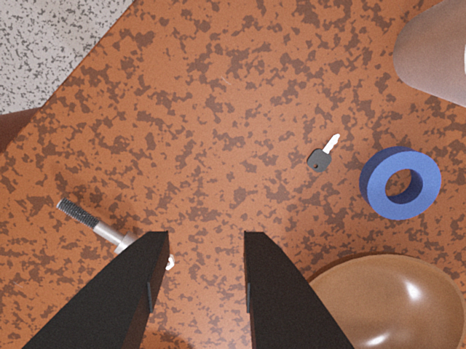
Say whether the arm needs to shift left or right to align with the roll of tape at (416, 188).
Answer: right
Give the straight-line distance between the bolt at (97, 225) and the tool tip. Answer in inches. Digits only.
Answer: 7.3
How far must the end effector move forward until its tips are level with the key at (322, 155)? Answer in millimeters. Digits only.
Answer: 150
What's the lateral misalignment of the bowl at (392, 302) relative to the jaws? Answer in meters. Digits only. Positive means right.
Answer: 0.172
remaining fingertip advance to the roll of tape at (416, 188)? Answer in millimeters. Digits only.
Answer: 141
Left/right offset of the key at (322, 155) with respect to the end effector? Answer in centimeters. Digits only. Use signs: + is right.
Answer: 8.9
